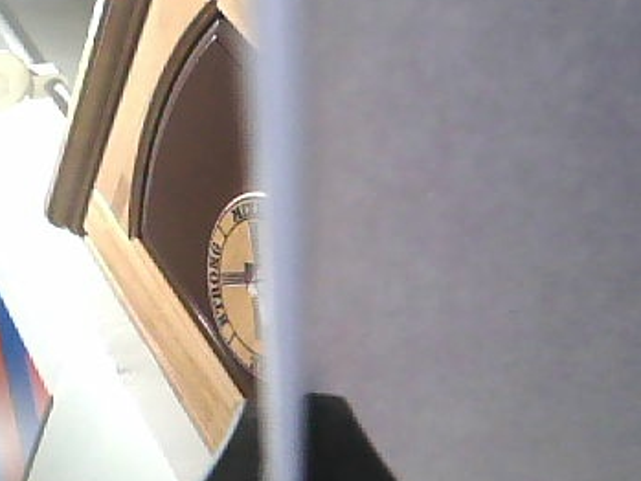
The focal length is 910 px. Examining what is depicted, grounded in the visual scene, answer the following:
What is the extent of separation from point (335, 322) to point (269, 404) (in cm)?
6.5

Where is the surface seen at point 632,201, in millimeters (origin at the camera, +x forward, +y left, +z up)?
(193, -65, 8)

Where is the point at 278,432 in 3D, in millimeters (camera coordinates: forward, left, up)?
(104, 5, -22)

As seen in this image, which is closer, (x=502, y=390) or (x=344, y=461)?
(x=344, y=461)

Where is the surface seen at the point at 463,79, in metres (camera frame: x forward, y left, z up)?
(0.181, -0.028, 0.032)

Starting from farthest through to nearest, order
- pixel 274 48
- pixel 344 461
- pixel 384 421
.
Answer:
pixel 274 48
pixel 384 421
pixel 344 461

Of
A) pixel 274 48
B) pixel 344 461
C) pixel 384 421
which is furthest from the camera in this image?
pixel 274 48

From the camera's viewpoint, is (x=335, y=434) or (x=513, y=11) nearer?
(x=335, y=434)

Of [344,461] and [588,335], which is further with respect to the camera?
[588,335]

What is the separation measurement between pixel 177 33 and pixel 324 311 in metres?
0.783

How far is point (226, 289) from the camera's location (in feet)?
2.933

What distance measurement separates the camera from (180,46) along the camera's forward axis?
90.9cm

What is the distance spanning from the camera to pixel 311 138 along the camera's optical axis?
180 mm

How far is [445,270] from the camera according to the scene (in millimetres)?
183

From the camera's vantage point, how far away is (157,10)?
0.931 m

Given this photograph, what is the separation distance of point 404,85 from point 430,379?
0.058 metres

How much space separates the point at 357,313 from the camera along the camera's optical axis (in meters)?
0.178

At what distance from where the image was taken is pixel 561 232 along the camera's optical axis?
0.194 metres

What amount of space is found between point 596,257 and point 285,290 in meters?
0.067

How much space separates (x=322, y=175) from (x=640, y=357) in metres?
0.080

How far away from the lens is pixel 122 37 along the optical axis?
96.3 cm

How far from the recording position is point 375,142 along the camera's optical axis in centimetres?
17.8
